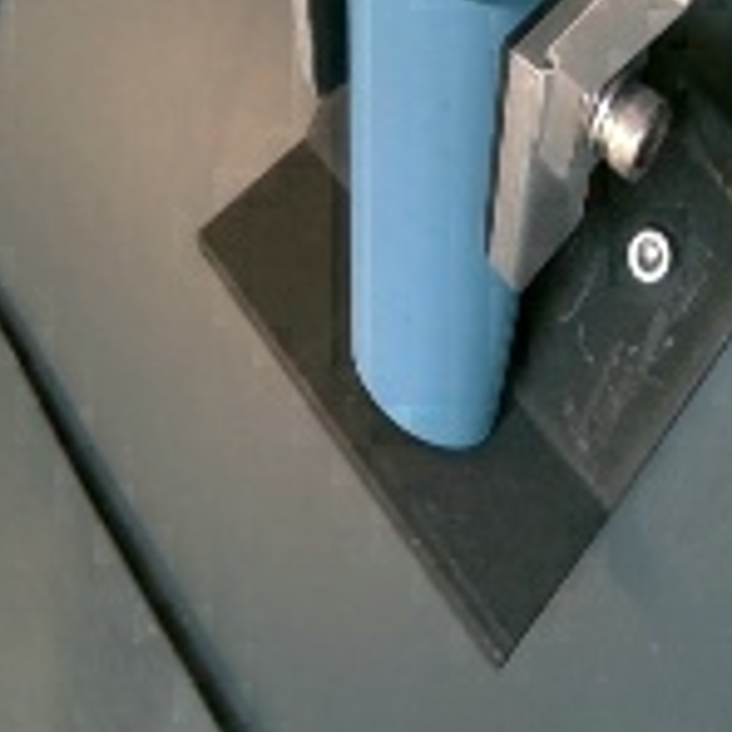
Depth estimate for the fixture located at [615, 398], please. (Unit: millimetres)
189

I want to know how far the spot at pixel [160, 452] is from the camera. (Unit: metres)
0.298

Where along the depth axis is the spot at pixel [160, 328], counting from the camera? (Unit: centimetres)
28.9

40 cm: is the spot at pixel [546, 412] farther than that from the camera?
No.

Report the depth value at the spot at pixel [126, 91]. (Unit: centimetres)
28.4

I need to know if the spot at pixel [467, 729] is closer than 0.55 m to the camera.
Yes.

